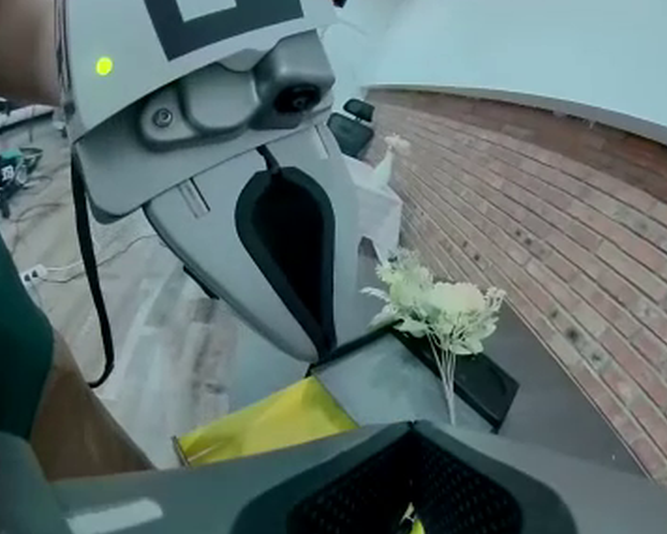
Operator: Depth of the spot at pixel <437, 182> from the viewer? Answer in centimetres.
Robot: 148.8
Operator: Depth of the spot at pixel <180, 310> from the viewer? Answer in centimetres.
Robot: 138.3
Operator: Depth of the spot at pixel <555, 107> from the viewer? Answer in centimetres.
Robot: 73.2
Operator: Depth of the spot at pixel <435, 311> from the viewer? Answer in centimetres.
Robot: 38.0
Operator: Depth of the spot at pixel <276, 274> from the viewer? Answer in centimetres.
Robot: 11.7
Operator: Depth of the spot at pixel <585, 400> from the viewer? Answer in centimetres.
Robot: 49.1
